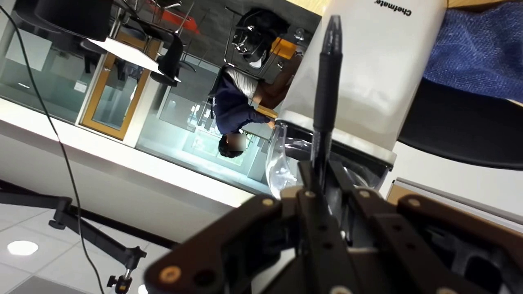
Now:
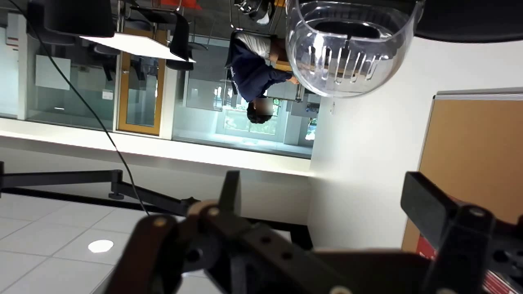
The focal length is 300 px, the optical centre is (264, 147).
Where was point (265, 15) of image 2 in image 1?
[258, 60]
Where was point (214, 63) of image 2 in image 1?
[199, 83]
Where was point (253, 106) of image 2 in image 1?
[226, 140]
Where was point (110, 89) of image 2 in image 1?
[84, 82]
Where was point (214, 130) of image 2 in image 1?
[181, 147]
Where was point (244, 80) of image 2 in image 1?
[223, 113]
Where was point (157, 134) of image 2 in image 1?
[121, 138]
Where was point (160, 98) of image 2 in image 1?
[135, 102]
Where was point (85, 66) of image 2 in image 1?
[66, 52]
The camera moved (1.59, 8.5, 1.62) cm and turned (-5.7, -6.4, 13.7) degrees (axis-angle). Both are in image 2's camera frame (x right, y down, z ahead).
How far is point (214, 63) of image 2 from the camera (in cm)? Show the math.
Match in image 1: (199, 83)
Lens distortion: small
With the camera's turn undone = (199, 83) rotated by (5.7, 6.4, -13.7) degrees = (215, 66)
Parallax in y = 66 - 63 = 3 px, too small to triangulate
Estimated depth: about 528.3 cm
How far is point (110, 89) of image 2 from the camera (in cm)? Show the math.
Match in image 1: (84, 82)
Lens distortion: small
With the camera's turn undone = (84, 82) rotated by (5.7, 6.4, -13.7) degrees = (111, 95)
Parallax in y = 95 - 89 = 6 px, too small to triangulate
Estimated depth: about 567.9 cm
